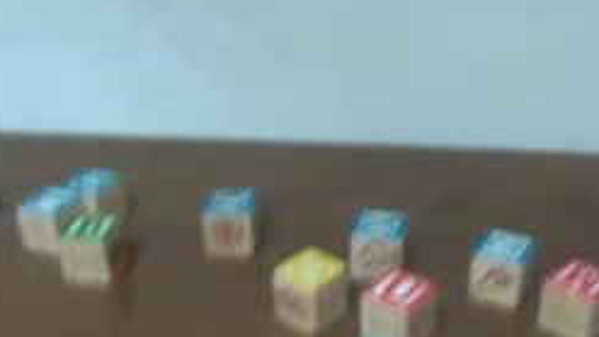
The camera's distance to the yellow-topped cube at pixel x=309, y=277 comes out to 427mm.
The breadth of the yellow-topped cube at pixel x=309, y=277 is about 39mm.
